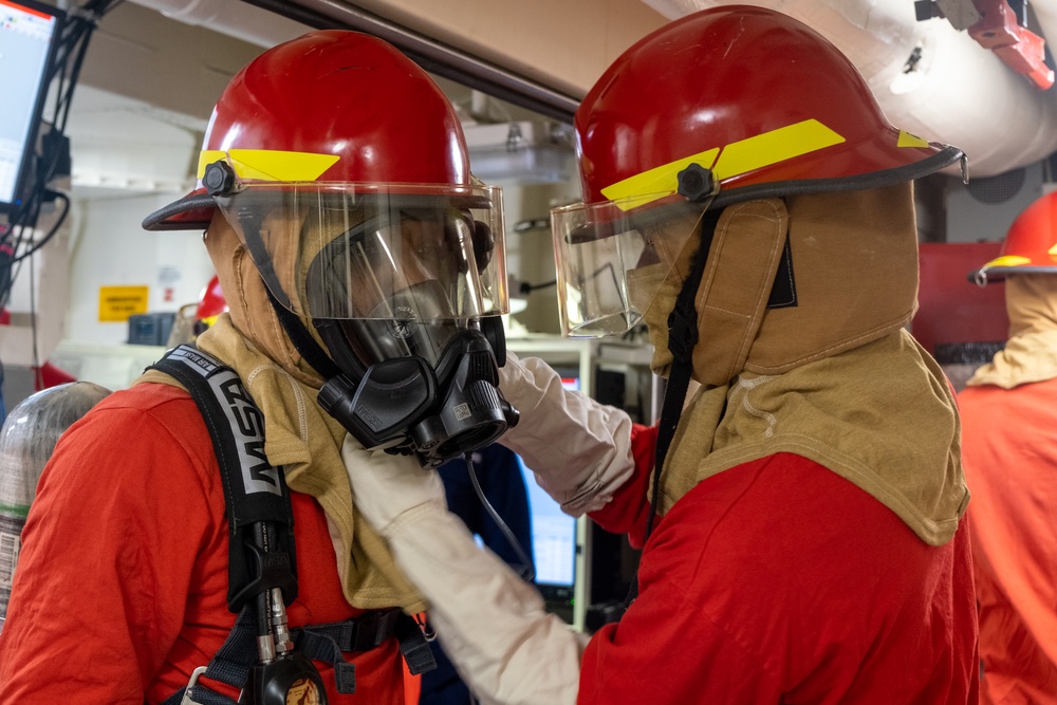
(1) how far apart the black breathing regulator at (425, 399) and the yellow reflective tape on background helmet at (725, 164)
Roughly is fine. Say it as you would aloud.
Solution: Thirty-three centimetres
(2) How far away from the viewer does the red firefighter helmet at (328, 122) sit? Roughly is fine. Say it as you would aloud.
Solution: One hundred sixteen centimetres
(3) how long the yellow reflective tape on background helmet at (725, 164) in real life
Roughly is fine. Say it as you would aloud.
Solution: Twenty-one centimetres
